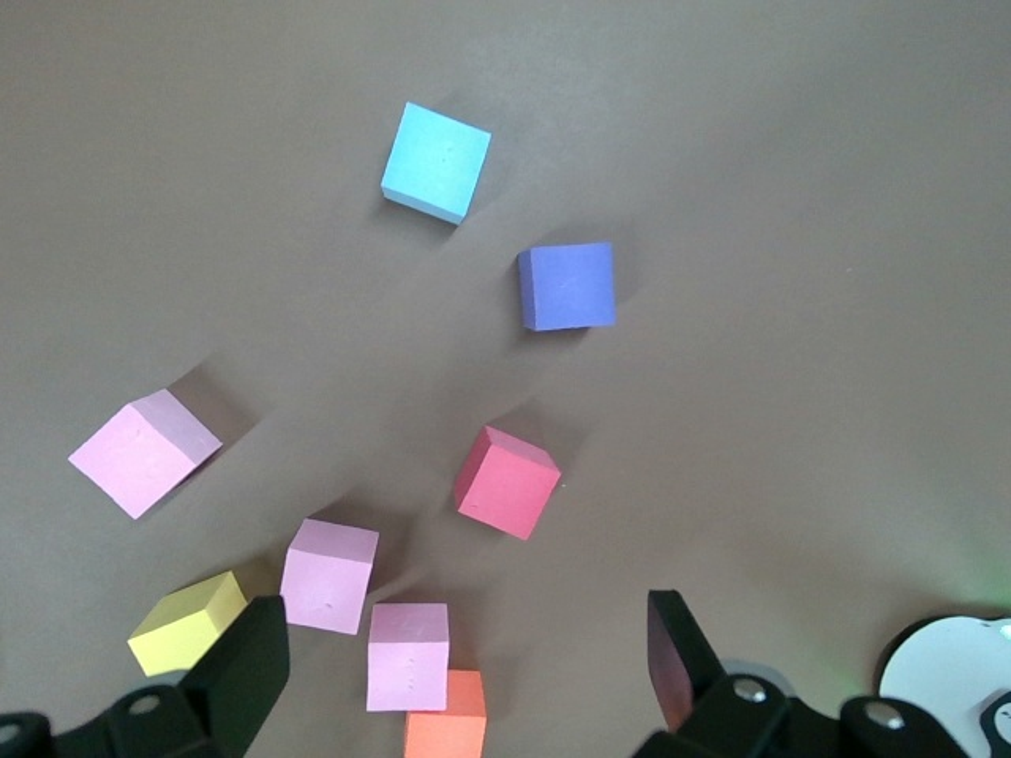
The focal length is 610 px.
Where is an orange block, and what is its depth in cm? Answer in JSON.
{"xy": [451, 733], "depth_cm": 49.0}
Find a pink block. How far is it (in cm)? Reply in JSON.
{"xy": [152, 442], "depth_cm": 42.2}
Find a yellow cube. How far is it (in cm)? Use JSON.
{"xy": [191, 616], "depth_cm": 44.4}
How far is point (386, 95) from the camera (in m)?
0.458
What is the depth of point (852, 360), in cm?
54.4
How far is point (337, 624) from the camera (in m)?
0.462
